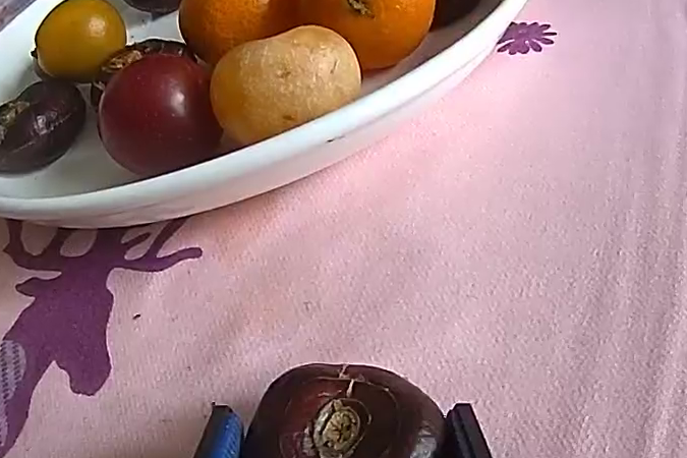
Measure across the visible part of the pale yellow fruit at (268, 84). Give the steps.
Physical size: about 4.1 cm
Endpoints: (213, 107), (353, 51)
Apparent size = sqrt((353 - 213)^2 + (107 - 51)^2) = 151 px
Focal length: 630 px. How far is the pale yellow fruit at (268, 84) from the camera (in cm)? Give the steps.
Depth = focal length * physical size / apparent size = 630 * 4.1 / 151 = 17.1 cm
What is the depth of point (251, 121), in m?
0.162
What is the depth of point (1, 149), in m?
0.205
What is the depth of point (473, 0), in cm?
21.1
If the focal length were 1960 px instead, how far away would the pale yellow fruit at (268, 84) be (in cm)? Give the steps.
Depth = focal length * physical size / apparent size = 1960 * 4.1 / 151 = 53.2 cm
